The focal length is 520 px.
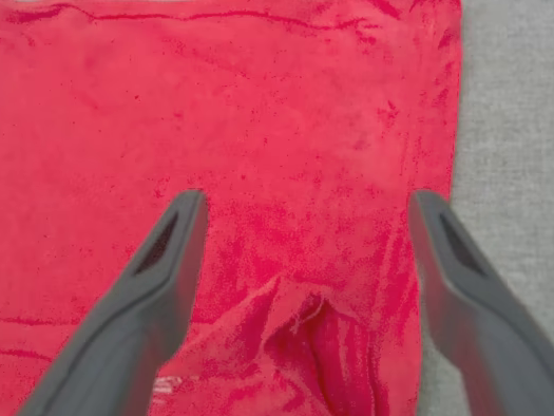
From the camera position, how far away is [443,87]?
193mm

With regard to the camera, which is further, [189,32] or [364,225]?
[189,32]

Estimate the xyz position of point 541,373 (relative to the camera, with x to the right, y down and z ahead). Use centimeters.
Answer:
(3.5, 2.2, 6.7)

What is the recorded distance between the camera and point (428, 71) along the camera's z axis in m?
0.197

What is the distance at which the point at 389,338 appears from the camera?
0.537 ft

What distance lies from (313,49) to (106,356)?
0.579 feet

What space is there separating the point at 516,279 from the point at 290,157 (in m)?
0.091

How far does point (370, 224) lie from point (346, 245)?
11mm

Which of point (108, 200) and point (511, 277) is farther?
point (108, 200)

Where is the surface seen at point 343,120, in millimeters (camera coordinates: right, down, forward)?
(26, -34, 199)

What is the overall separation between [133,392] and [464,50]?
0.620 ft

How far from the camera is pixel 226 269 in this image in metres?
0.184

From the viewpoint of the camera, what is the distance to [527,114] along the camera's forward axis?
18.6cm

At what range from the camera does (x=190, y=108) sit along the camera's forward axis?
0.220 meters

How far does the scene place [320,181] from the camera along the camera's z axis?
0.191 m

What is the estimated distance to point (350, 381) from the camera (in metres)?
0.160

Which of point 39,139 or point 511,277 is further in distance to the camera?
point 39,139

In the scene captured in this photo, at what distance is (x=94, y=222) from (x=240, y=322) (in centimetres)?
8.0

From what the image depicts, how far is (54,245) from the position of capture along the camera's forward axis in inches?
8.17

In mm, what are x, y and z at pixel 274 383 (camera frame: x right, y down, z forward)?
(-1, 54, 163)

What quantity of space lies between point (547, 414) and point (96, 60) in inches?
9.51
